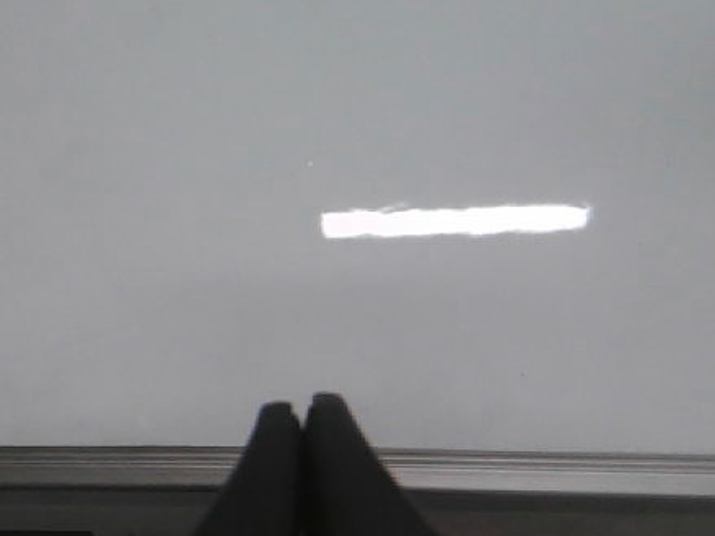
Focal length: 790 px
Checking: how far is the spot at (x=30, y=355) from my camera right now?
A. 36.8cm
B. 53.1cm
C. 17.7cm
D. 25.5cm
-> A
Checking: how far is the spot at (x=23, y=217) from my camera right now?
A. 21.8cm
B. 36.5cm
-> B
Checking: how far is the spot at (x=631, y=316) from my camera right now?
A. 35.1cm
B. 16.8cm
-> A
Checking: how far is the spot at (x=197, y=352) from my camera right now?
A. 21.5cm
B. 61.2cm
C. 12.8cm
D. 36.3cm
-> D
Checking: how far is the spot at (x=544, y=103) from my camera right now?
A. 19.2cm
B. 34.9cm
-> B
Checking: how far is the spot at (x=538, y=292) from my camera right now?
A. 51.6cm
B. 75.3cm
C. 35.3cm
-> C
